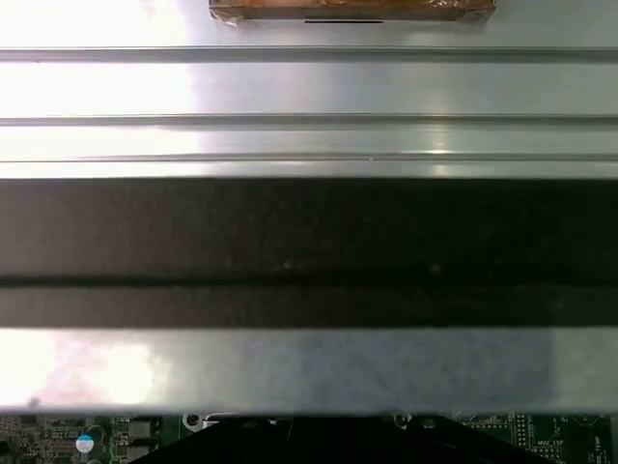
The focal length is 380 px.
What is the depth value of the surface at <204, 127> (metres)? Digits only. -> 0.211
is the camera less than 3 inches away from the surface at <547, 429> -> No.
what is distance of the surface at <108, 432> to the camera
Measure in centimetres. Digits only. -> 17.1
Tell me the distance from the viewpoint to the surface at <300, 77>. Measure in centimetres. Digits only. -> 21.2
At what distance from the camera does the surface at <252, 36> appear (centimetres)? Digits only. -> 21.2
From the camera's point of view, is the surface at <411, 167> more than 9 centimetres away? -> Yes.
